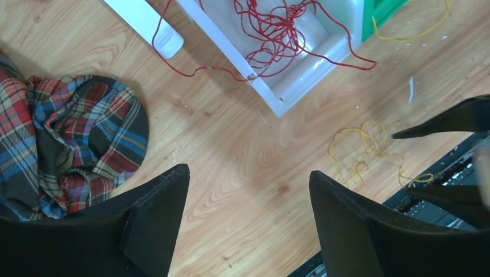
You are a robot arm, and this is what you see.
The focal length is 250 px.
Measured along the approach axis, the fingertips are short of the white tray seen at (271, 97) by 10 centimetres.
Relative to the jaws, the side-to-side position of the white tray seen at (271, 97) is 2 centimetres right.
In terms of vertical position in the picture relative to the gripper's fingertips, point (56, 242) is further down.
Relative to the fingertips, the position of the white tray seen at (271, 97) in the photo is higher.
